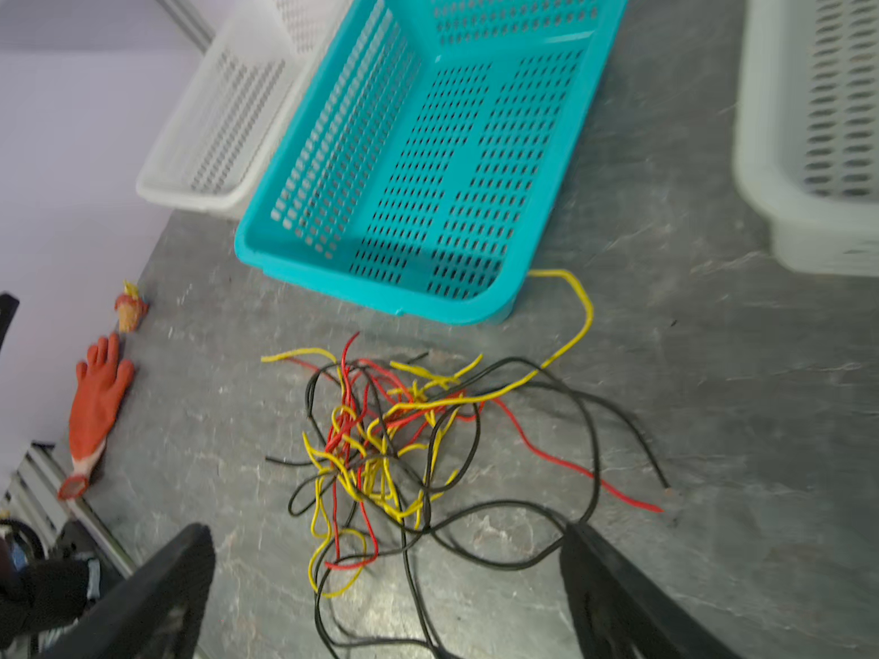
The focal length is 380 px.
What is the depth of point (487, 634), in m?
0.24
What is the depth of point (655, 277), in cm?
26.5
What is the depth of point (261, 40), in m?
0.58
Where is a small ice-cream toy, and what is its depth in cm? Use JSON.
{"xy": [132, 307], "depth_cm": 57.5}
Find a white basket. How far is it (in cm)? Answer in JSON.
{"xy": [831, 81], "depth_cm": 24.7}
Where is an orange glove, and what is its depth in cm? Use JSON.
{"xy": [106, 374], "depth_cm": 55.8}
